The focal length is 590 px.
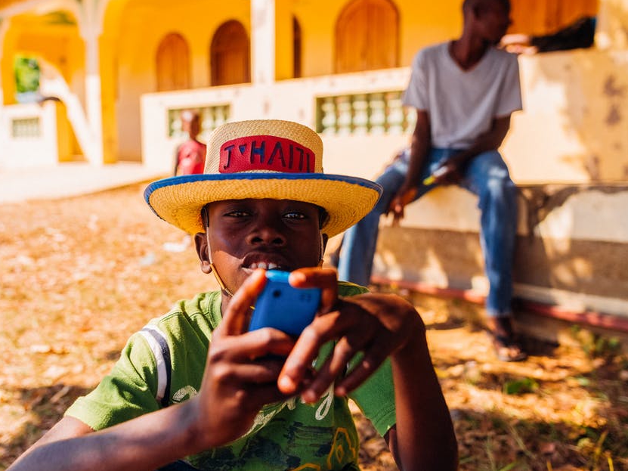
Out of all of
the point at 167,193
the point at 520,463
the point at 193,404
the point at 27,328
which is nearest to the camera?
the point at 193,404

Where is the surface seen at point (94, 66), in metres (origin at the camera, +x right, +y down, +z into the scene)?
(-4.41, -3.41, 11.55)

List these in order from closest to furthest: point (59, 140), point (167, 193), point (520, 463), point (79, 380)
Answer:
1. point (167, 193)
2. point (520, 463)
3. point (79, 380)
4. point (59, 140)

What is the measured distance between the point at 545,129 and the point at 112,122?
9.05m

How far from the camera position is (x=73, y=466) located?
45.5 inches

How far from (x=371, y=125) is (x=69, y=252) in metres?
3.61

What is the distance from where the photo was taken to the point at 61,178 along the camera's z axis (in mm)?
10592

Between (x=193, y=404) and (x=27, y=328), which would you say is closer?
(x=193, y=404)

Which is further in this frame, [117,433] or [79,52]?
[79,52]

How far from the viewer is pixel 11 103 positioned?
1413cm

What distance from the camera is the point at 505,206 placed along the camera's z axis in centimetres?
366

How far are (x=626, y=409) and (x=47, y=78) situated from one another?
55.3 ft

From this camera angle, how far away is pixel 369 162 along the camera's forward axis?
6.79 m

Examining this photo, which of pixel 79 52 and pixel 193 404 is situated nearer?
pixel 193 404

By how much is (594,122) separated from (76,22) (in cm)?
1150

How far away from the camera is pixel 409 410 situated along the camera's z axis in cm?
133

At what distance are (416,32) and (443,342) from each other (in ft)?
22.5

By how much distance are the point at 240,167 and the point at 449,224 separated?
300 cm

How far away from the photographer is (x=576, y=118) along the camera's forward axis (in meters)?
5.39

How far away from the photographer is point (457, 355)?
365 centimetres

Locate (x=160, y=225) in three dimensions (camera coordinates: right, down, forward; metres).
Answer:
(-1.89, -0.12, 7.14)

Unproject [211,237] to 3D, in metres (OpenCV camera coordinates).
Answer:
(-0.26, 0.01, 1.49)

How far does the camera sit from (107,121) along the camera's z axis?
38.8 ft
